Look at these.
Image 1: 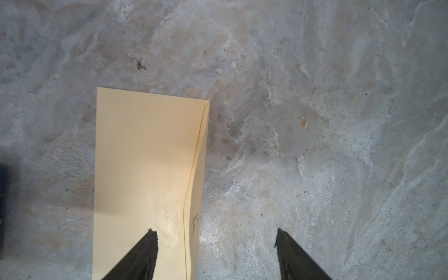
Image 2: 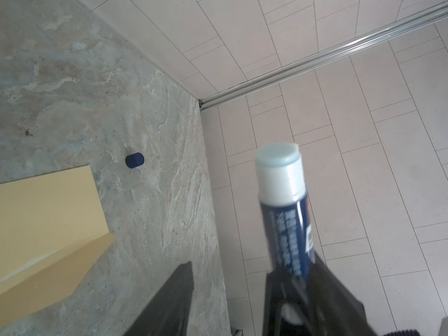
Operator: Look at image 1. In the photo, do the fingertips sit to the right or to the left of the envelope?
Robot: right
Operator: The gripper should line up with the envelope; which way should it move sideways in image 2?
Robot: left
